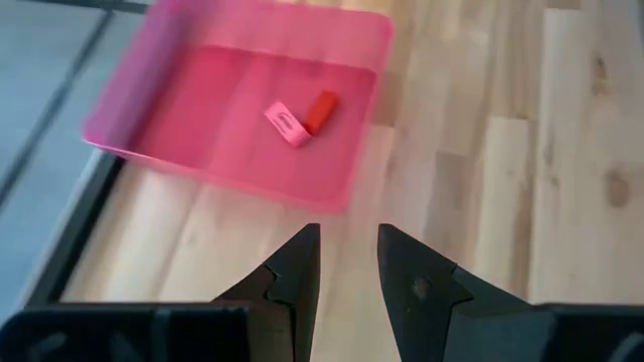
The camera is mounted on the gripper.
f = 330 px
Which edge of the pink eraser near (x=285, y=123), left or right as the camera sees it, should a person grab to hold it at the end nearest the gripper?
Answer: Right.
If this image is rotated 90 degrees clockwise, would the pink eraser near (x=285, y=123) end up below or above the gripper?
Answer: Above.
